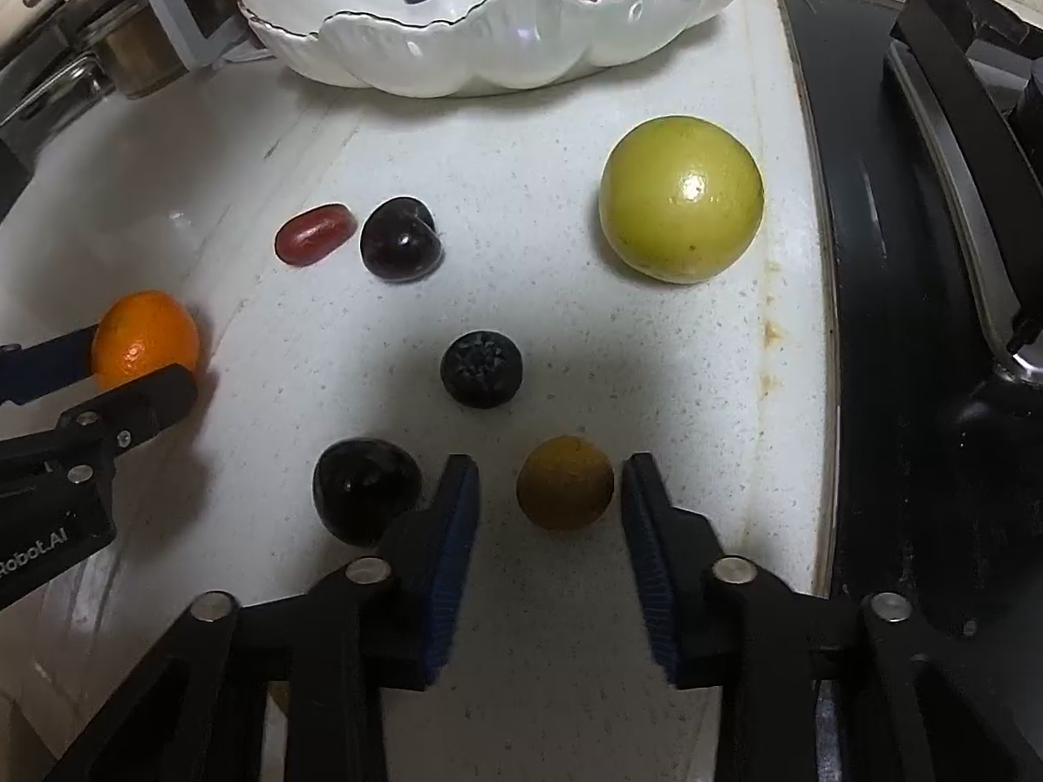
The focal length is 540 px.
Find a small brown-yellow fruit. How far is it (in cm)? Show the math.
Position in the image: (568, 478)
Opposite edges: (539, 526), (590, 444)
Size in the image = sqrt((590 - 539)^2 + (526 - 444)^2) = 97 px
Actual size ≈ 2.2 cm
Distance from the camera = focal length * actual size / size in the image = 540 * 2.2 / 97 = 12.2 cm
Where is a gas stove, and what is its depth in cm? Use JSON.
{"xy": [985, 234], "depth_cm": 13.6}
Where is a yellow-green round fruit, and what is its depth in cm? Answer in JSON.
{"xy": [679, 190], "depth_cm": 13.1}
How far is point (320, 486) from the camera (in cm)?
11.9
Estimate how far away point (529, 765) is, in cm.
9.4
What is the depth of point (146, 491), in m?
0.15
